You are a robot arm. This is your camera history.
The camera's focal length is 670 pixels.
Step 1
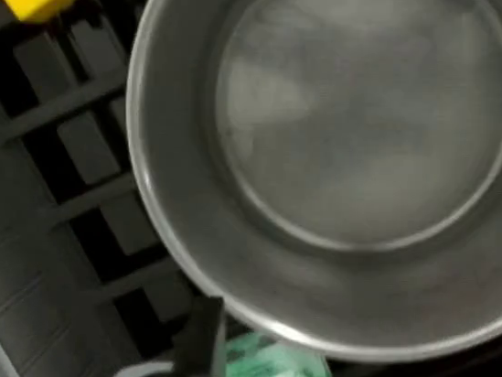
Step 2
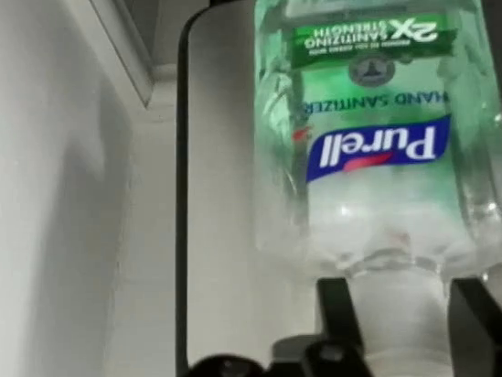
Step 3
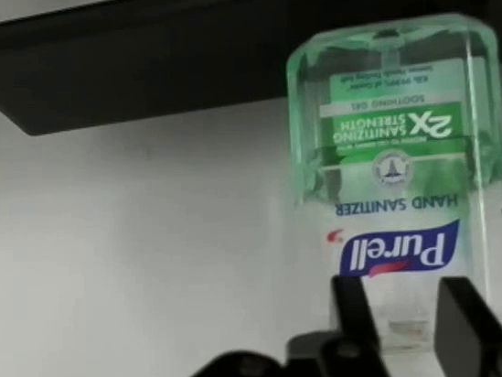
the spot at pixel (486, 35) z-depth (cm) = 22.7
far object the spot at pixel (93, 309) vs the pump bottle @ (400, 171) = spot at pixel (93, 309)
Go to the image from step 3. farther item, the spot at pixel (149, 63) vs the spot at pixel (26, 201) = spot at pixel (26, 201)
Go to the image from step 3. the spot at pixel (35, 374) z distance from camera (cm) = 30.8
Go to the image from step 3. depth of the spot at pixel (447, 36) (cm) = 22.6
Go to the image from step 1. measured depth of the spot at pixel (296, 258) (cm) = 32.1
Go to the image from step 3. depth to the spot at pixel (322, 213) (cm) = 22.4
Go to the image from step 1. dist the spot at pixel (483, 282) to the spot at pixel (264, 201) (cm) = 11.4
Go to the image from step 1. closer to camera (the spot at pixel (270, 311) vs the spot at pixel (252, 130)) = spot at pixel (270, 311)
